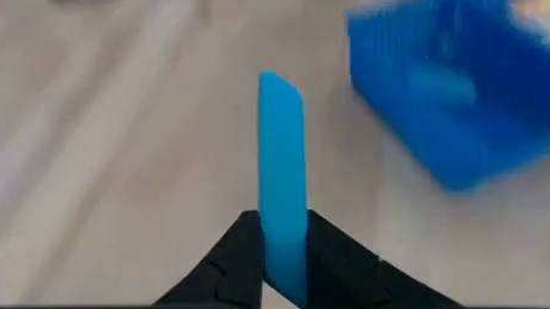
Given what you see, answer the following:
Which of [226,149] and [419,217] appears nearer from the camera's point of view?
[419,217]

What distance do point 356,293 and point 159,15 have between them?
1.249 ft

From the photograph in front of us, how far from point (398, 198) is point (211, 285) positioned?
233 millimetres

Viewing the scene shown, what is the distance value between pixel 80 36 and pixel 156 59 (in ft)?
0.280

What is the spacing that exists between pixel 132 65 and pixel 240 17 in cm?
12.0

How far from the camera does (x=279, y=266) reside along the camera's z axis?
0.287ft

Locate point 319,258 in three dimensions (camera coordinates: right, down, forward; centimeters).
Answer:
(0.9, 2.1, 8.0)

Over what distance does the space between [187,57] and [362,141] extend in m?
0.172

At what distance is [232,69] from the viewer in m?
0.342

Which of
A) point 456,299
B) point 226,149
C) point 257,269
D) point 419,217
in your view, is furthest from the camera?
point 226,149

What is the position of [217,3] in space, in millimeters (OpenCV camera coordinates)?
(-60, -157, 400)

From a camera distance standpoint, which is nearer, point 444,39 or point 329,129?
point 329,129

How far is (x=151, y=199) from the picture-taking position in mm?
261

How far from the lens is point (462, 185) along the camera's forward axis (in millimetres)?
261

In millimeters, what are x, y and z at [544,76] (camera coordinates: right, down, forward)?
(184, -53, 282)

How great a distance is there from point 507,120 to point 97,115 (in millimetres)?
322

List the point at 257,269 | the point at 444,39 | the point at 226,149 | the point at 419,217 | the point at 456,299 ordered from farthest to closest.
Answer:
the point at 444,39, the point at 226,149, the point at 419,217, the point at 456,299, the point at 257,269

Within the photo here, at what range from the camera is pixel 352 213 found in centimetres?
26.6

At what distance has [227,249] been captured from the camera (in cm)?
7.8

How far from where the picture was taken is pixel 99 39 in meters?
0.357

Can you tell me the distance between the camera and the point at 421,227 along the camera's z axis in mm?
263

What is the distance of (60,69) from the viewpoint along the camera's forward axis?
13.00 inches

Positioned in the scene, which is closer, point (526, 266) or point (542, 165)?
point (526, 266)
